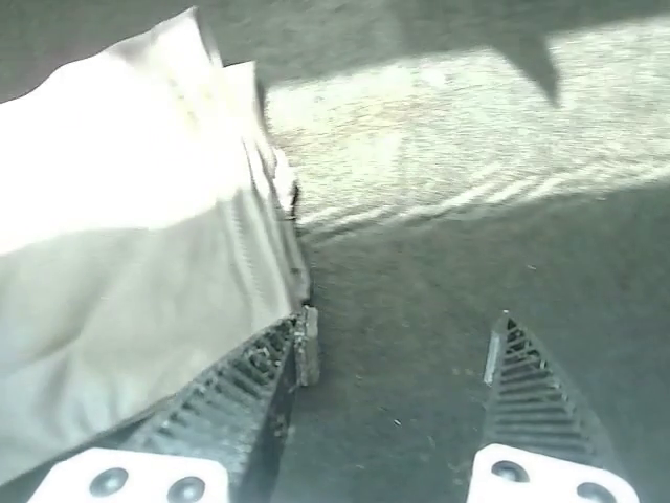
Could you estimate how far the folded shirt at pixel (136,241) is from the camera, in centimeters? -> 22.8 cm
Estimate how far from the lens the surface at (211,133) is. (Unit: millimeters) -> 227 mm
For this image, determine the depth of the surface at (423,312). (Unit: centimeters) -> 22.8 cm
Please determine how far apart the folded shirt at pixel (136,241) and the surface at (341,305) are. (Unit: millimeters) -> 103 mm
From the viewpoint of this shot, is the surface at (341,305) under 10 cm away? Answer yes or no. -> no
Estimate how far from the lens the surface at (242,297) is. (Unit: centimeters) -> 22.7 cm
